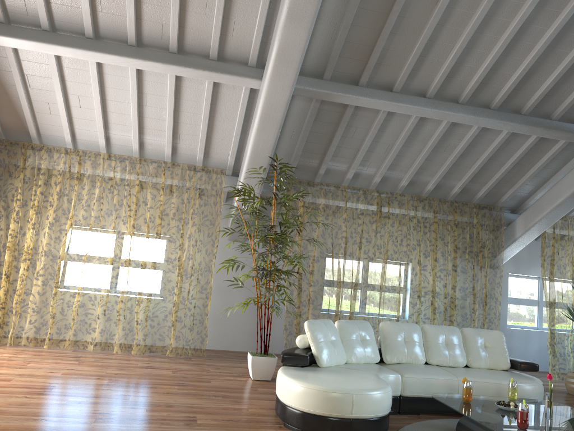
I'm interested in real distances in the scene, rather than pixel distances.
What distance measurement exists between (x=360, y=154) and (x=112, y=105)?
3.24 m

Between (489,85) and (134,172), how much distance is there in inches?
414

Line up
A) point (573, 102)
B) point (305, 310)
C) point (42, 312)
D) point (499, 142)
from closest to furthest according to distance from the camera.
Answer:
1. point (573, 102)
2. point (499, 142)
3. point (305, 310)
4. point (42, 312)

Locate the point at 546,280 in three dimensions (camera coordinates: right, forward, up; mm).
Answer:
(6882, 13196, -1734)

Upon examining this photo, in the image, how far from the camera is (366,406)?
145 inches

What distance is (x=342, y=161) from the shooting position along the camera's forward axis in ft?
22.9

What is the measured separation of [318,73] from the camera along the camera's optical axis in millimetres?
5668

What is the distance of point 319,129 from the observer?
254 inches

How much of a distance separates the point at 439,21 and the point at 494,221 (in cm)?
876

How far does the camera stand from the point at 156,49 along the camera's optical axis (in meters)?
5.38

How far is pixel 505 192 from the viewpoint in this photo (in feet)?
25.0

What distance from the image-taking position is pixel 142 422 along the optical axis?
364 centimetres

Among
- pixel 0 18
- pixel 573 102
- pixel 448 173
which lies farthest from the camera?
pixel 448 173

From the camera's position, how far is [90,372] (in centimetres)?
510

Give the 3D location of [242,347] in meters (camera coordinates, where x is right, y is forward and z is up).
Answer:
(-0.68, 7.54, -2.00)

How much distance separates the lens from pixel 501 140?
6.55m

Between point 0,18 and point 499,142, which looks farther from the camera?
point 499,142

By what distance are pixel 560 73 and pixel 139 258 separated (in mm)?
11218

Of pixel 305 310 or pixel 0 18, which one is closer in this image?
pixel 0 18

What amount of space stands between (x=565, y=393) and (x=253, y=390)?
14.3ft

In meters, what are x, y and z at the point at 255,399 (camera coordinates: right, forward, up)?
(-0.29, 4.65, -1.72)

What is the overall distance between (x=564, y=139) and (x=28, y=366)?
6.72 meters
